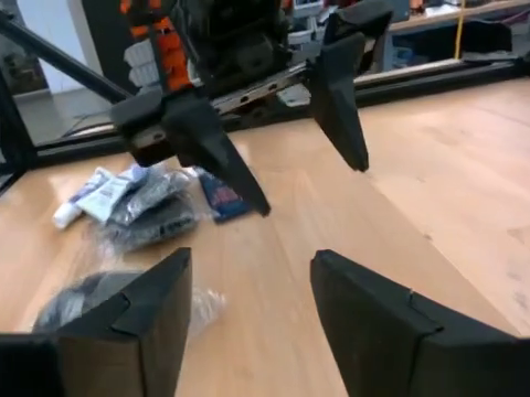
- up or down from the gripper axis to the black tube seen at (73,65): up
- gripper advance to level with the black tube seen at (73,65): 39.7 centimeters
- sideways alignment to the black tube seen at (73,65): 19.5 centimeters to the left
